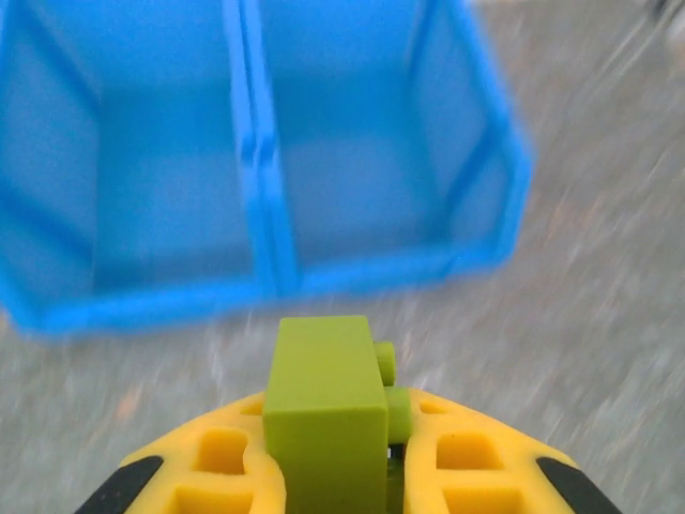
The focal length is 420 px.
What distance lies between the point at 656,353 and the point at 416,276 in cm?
20.6

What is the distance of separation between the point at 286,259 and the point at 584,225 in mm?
259

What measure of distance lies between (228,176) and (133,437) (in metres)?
0.20

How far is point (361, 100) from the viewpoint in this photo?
1.245 ft

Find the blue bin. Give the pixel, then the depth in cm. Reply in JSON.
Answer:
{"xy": [269, 287], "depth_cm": 25.6}

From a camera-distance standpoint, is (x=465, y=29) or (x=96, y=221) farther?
(x=96, y=221)

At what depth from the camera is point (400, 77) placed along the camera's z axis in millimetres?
389

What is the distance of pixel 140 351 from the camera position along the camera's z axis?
29.3 cm

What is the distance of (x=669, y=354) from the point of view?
1.033 ft

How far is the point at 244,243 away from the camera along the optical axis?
32.4 cm

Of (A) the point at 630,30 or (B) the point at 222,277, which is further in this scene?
(A) the point at 630,30

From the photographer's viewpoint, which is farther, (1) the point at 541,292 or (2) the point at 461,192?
(1) the point at 541,292

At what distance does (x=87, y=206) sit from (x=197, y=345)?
0.14 m

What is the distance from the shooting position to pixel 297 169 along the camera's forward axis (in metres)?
0.35

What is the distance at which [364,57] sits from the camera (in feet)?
1.25

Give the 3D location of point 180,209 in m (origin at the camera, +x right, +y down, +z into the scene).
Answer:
(-0.132, -0.035, 0.331)

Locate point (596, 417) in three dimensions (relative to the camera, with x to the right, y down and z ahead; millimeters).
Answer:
(178, 117, 295)

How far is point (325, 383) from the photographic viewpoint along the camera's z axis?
0.07 metres
